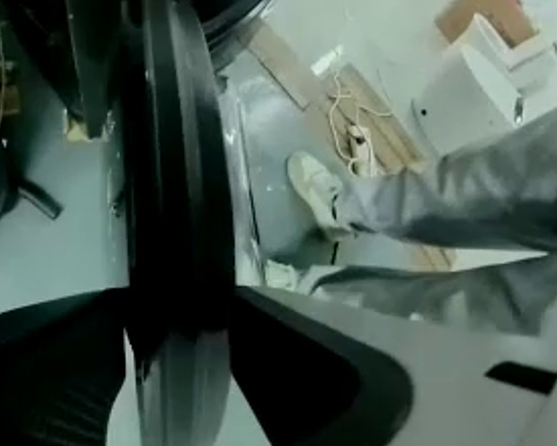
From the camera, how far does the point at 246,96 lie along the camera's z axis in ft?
2.811

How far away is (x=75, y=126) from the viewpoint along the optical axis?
0.561 m

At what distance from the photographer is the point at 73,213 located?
612 mm

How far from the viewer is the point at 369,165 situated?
43.03 inches

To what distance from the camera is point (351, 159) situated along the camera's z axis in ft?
3.449

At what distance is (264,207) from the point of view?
2.739 feet

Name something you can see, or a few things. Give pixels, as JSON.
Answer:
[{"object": "door", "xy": [175, 161]}]
